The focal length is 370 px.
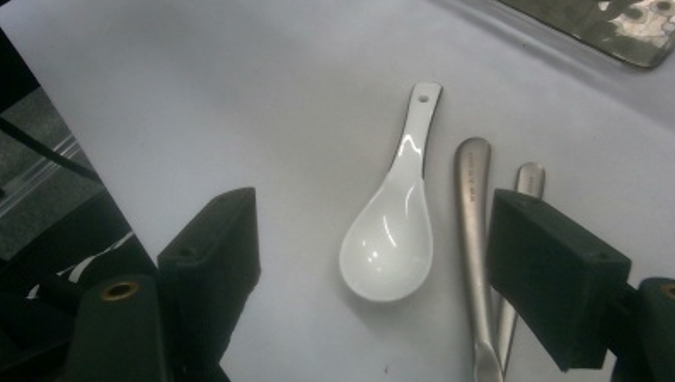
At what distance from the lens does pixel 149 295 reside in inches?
2.49

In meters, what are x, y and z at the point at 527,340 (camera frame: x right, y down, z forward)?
(0.084, 0.066, 0.162)

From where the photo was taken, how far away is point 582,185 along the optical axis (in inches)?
7.23

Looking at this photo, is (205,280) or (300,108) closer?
(205,280)

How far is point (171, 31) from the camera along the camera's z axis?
0.968 feet

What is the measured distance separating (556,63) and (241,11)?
22.8 centimetres

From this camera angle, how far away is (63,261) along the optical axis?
36.0 cm

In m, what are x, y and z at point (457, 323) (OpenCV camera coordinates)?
(0.055, 0.061, 0.171)

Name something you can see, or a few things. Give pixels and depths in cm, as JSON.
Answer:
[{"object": "white ceramic spoon", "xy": [396, 229], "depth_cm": 18.8}]

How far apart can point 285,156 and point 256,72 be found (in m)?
0.074

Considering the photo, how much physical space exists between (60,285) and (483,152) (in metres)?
0.299

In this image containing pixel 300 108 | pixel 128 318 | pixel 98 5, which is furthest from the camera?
pixel 98 5

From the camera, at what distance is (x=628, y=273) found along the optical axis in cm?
6.7

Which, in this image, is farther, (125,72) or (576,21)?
(125,72)

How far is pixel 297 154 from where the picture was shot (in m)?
0.225

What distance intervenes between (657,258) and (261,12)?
0.288 metres

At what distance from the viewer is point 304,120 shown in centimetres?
23.4

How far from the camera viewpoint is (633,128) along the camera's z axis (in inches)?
7.47
